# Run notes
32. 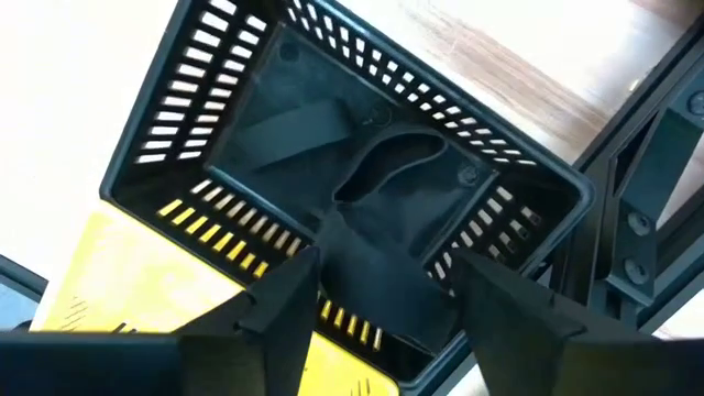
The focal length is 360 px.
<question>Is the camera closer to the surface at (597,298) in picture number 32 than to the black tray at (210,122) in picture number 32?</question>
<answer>yes</answer>
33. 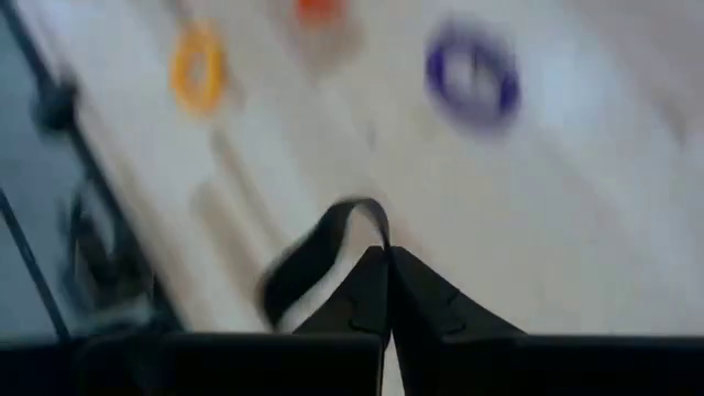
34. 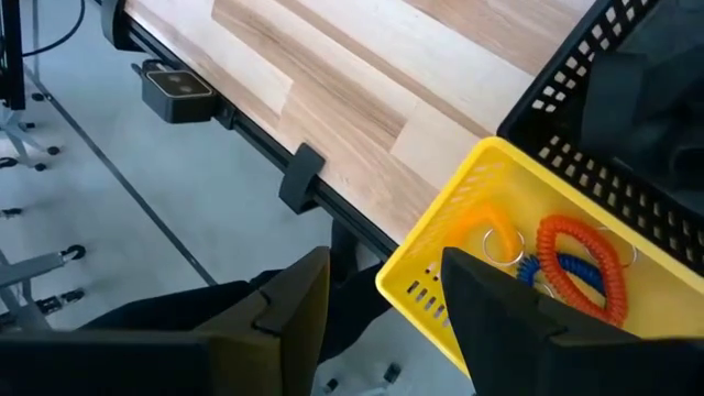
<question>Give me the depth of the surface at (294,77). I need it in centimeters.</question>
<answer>Close to 29 cm.</answer>
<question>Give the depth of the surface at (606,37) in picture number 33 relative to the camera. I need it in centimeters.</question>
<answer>Roughly 18 cm.</answer>
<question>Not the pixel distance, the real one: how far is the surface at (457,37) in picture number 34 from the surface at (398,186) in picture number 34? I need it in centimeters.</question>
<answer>Best guess: 10 cm.</answer>
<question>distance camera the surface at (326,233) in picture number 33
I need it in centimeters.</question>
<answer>23 cm or so.</answer>
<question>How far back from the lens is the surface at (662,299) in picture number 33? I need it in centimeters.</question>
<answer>I'd say 18 cm.</answer>
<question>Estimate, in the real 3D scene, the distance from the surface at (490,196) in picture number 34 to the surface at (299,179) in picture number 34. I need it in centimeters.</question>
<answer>Around 15 cm.</answer>
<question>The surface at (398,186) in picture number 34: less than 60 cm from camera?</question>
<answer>yes</answer>
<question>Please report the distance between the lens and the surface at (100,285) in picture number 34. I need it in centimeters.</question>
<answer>Somewhere near 288 cm.</answer>
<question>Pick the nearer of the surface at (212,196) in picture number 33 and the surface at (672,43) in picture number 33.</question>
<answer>Closer: the surface at (672,43) in picture number 33</answer>
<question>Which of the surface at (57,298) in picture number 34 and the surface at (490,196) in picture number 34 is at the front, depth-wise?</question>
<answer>That would be the surface at (490,196) in picture number 34.</answer>
